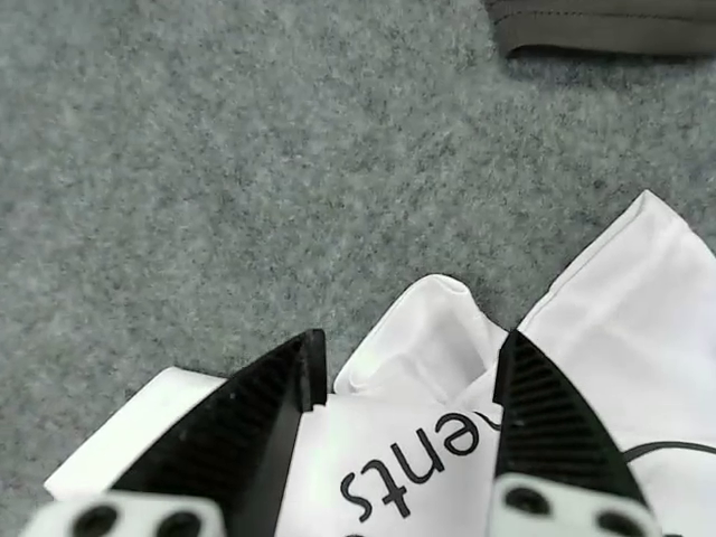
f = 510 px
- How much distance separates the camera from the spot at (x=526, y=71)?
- The scene depth at the spot at (x=526, y=71) is 18.1 cm.
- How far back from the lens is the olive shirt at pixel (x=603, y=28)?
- Measured from the camera, the olive shirt at pixel (x=603, y=28) is 17.0 cm away.
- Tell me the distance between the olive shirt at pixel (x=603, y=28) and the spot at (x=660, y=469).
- The distance separating the olive shirt at pixel (x=603, y=28) and the spot at (x=660, y=469) is roughly 14.8 cm.
